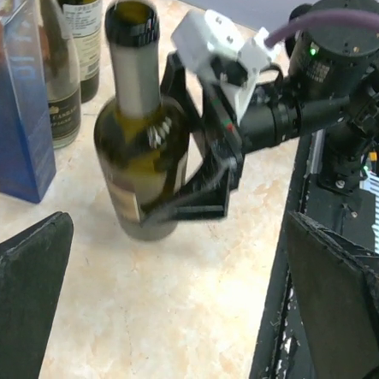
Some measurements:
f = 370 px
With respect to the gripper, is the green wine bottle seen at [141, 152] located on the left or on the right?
Left, judging by the image.
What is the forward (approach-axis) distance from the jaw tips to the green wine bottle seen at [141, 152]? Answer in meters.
The green wine bottle seen at [141, 152] is 0.10 meters ahead.
